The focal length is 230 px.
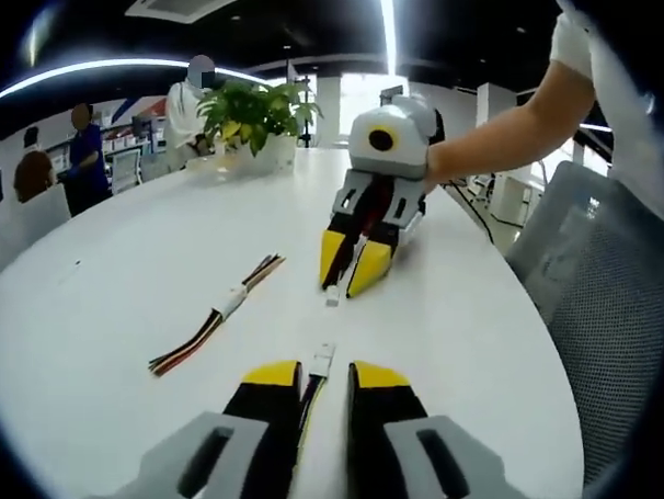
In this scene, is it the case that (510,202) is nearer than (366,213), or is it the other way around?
(366,213)

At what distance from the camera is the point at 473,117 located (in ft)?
12.857

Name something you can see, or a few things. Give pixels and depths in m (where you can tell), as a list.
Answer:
- potted plant (255, 115): 0.533 m
- grey mesh chair (605, 313)
- table (112, 280)

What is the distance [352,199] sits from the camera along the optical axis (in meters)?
0.217

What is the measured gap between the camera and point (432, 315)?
6.36 inches

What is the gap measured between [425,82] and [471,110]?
1.215 m

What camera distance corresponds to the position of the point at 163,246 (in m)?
0.245

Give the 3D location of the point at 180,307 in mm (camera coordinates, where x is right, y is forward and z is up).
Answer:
(-122, 154, -46)

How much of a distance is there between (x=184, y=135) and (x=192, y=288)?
138.1cm

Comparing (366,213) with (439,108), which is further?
(439,108)

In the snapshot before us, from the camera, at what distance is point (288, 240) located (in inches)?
10.43

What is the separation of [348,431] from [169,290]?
186 millimetres

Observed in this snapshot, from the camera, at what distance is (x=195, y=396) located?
9.3 centimetres

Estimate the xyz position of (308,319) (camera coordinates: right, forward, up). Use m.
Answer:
(-0.016, 0.157, -0.049)

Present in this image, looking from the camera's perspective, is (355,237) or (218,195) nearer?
(355,237)

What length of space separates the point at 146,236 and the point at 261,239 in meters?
0.203

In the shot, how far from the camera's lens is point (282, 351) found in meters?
0.130

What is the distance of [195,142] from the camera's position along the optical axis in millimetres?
1118
